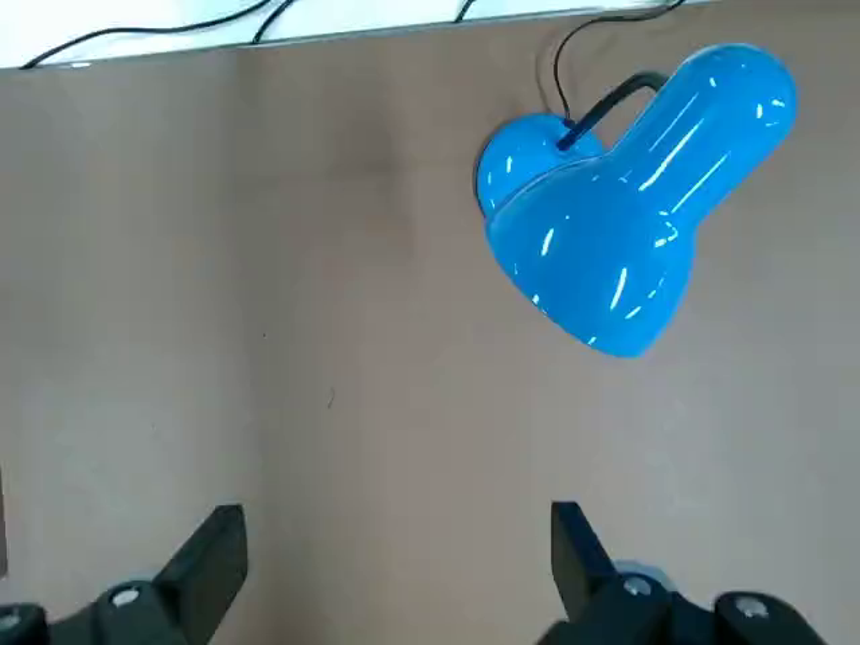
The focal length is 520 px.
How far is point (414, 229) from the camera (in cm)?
55.1
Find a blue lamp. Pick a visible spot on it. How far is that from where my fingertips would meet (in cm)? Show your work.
Where the fingertips would meet: at (403, 507), depth ≈ 15.6 cm
Blue lamp: at (593, 227), depth ≈ 22.4 cm
Ahead = object depth − fingertip depth = 22.4 − 15.6 = 6.8 cm
Right of the fingertips ≈ 7.8 cm
Down from the fingertips ≈ -9.6 cm
Total distance = √(ahead² + right² + down²) = √(6.8² + 7.8² + (-9.6)²) = 14.1 cm
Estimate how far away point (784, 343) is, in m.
0.56
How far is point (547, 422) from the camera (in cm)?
55.8
